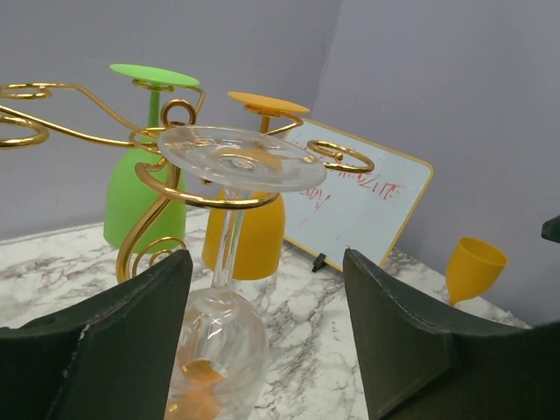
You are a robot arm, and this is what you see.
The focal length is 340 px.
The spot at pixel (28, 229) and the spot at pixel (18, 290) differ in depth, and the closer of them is the spot at pixel (18, 290).
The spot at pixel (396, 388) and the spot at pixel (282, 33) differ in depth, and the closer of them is the spot at pixel (396, 388).
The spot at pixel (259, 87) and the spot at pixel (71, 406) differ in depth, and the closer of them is the spot at pixel (71, 406).
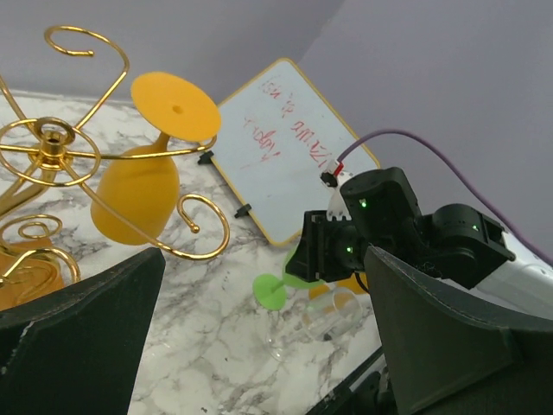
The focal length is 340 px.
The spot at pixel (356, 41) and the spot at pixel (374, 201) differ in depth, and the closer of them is the spot at pixel (374, 201).
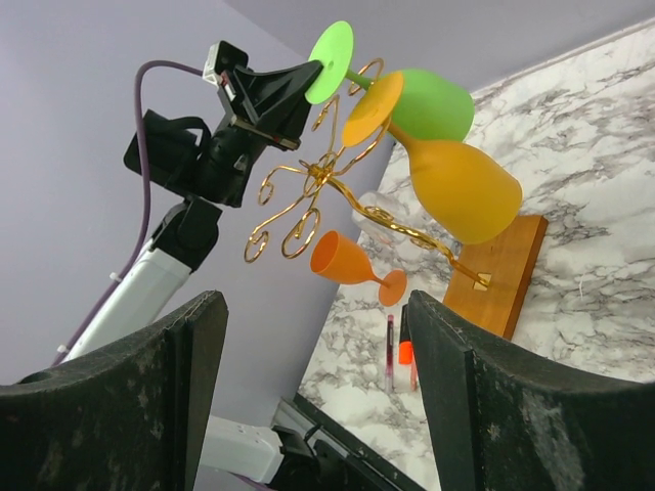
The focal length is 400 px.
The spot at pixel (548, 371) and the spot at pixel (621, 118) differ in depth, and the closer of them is the spot at pixel (548, 371).
